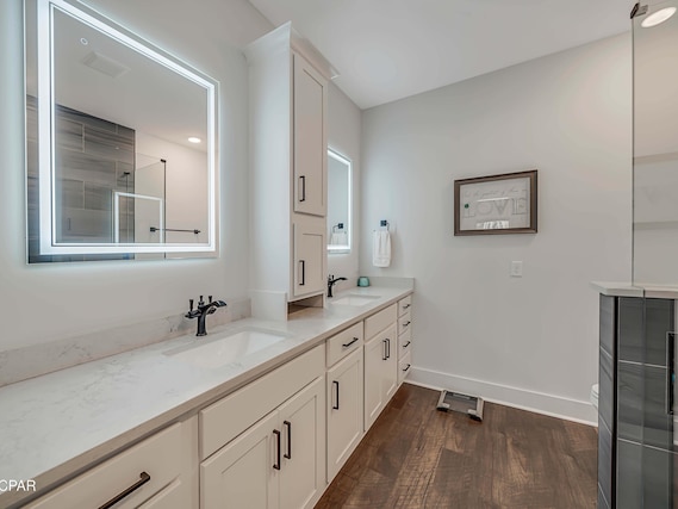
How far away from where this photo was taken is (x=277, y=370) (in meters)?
1.09

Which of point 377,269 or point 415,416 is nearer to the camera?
point 415,416

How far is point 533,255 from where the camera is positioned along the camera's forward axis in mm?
2301

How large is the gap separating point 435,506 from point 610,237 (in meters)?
2.06

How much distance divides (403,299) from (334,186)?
4.00ft

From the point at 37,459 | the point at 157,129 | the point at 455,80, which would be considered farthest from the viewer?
the point at 455,80

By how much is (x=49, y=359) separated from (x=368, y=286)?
241 centimetres

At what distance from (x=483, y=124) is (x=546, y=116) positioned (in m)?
0.43

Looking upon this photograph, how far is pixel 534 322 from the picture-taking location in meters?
2.31

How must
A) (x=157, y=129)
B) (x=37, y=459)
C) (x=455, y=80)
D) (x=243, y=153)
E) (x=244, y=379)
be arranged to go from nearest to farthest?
(x=37, y=459) → (x=244, y=379) → (x=157, y=129) → (x=243, y=153) → (x=455, y=80)

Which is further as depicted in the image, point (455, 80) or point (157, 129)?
point (455, 80)

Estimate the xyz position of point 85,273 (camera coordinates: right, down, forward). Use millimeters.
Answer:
(-934, 70, 1036)

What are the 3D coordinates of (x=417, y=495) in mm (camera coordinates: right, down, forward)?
(401, 1238, 1500)

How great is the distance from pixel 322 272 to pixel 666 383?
63.2 inches

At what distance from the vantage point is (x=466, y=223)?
2.50 meters

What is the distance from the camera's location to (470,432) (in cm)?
203

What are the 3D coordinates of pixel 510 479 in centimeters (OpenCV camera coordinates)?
(94, 124, 162)

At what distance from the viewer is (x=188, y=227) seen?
1438 mm

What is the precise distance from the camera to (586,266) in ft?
7.03

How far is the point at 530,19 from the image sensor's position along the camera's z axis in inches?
74.6

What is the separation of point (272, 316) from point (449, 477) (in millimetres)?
1332

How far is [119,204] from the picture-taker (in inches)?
46.2

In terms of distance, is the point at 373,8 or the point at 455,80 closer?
the point at 373,8
